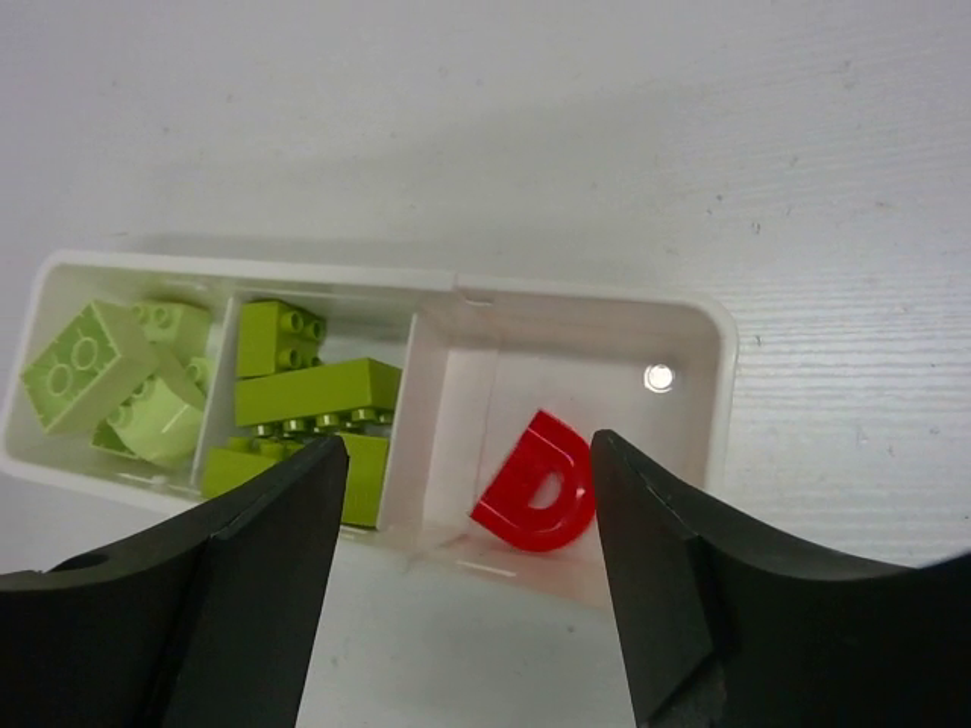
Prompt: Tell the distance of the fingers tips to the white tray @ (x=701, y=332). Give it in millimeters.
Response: About 85 mm from the white tray @ (x=701, y=332).

